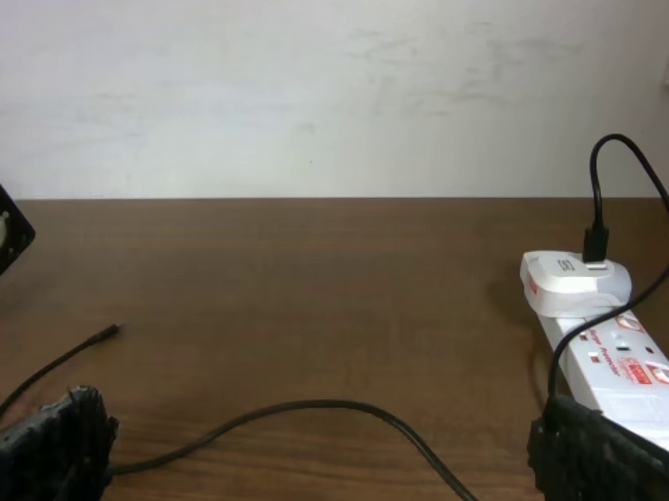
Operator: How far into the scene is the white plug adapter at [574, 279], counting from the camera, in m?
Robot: 0.334 meters
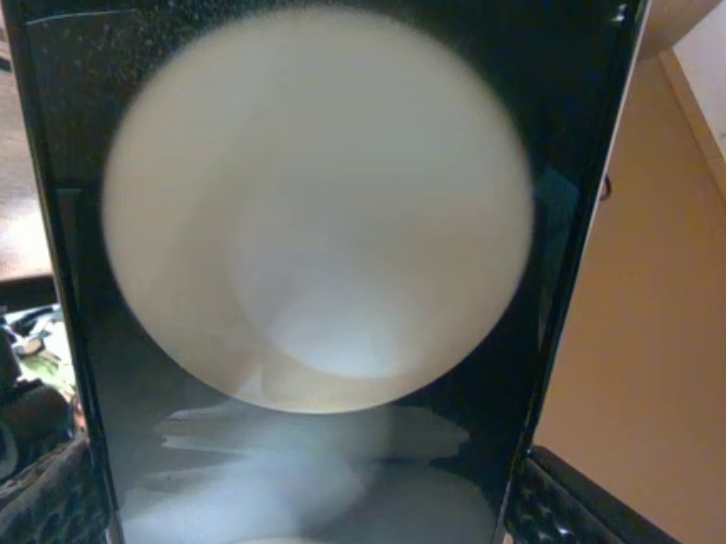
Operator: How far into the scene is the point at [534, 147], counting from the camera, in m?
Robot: 0.070 meters
